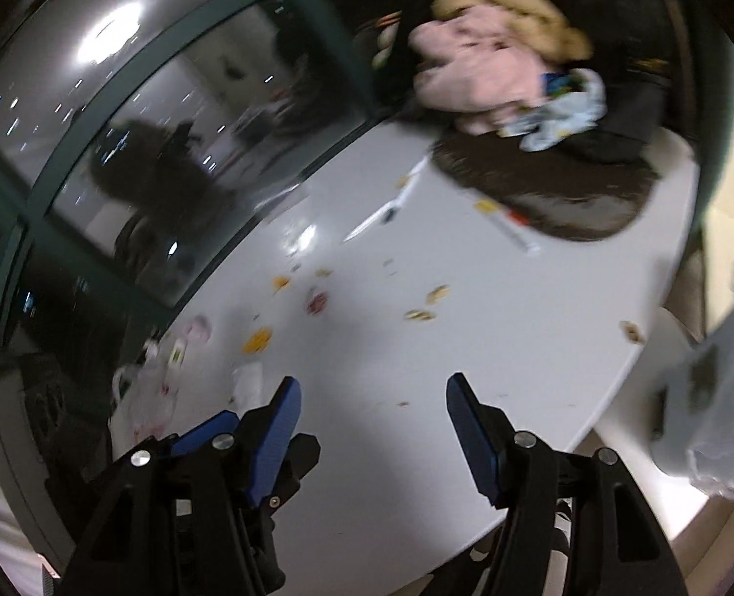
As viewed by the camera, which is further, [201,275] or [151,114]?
[201,275]

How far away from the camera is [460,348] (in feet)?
1.12

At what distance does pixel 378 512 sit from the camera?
10.96 inches

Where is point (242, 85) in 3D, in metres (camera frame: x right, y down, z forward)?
(-0.295, -0.506, 0.534)

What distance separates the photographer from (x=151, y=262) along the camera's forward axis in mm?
631

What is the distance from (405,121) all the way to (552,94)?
17.13 inches

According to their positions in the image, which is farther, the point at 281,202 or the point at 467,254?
the point at 281,202

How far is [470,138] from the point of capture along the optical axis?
47.8 centimetres

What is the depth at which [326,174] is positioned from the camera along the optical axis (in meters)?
0.71

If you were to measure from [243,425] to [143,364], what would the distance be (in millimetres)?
901

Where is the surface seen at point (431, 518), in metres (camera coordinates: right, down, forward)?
(0.069, 0.235, 0.251)

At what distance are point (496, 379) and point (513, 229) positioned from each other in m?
0.22

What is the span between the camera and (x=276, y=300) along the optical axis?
0.54 meters

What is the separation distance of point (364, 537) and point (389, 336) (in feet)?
0.86

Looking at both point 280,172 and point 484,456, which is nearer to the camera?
point 484,456

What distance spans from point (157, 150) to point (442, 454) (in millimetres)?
799

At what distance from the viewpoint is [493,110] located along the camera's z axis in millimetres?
404

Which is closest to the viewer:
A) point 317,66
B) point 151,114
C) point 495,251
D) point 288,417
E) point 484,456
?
point 484,456

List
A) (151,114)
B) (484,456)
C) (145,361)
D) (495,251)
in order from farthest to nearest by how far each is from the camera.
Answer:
(145,361) > (151,114) > (495,251) > (484,456)

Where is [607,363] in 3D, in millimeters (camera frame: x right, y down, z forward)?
(264, 68, 245)

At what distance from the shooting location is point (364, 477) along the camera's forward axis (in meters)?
0.31

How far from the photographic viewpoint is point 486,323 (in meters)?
0.34

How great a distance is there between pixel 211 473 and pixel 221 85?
763mm
